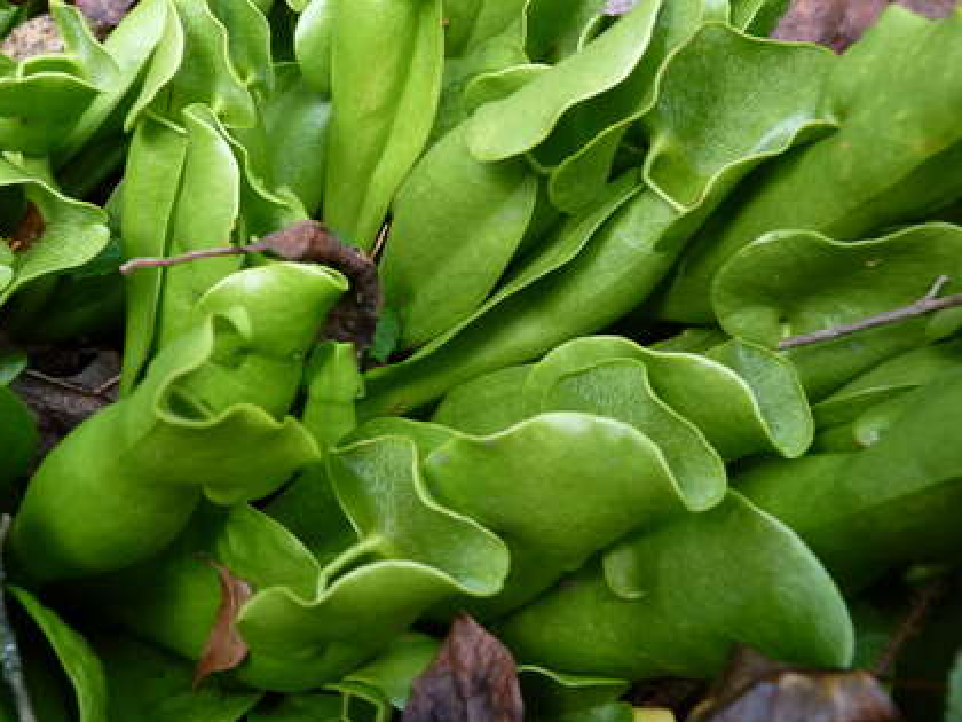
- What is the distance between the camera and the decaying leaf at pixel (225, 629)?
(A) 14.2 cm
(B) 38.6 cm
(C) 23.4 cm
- B
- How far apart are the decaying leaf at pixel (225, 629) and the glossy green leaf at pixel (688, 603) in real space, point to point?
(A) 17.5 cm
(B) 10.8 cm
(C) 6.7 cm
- B
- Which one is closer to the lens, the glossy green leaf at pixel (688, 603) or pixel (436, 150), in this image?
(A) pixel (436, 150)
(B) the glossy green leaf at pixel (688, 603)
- B
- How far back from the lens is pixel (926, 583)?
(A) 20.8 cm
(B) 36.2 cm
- B
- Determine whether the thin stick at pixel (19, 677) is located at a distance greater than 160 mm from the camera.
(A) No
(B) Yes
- B
